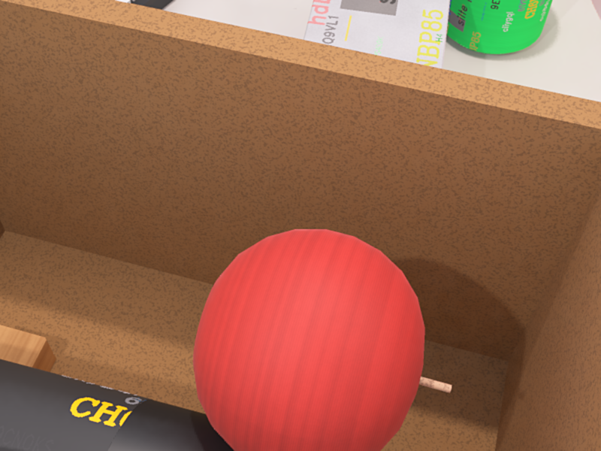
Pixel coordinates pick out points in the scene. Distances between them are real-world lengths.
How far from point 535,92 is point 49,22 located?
177 millimetres

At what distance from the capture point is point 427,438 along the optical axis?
14.77 inches

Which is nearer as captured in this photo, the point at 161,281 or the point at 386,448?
the point at 386,448

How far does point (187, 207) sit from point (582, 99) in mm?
181

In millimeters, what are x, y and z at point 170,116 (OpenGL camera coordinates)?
(-52, 43, -322)

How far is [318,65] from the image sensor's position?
28.0 centimetres

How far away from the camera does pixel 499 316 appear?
14.53 inches

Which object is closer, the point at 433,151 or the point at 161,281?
the point at 433,151

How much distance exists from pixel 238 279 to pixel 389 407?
2.25 inches

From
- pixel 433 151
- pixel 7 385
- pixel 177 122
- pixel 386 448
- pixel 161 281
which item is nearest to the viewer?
pixel 7 385

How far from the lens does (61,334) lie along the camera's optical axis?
0.40 m

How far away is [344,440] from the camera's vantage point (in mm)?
227

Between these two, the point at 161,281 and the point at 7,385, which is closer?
the point at 7,385

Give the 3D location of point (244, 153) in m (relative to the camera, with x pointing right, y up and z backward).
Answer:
(-0.023, 0.029, -0.327)

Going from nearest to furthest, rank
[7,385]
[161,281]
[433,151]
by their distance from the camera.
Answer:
[7,385]
[433,151]
[161,281]

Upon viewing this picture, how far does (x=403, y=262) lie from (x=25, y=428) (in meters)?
0.17

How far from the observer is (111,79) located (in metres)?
0.31

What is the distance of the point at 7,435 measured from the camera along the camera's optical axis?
0.830 ft

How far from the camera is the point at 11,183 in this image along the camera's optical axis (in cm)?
39.8

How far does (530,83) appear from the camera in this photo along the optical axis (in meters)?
0.52

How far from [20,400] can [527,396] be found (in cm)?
19.3

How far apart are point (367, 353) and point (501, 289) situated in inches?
5.75

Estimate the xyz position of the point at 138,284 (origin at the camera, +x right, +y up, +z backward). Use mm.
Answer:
(-85, -31, -421)
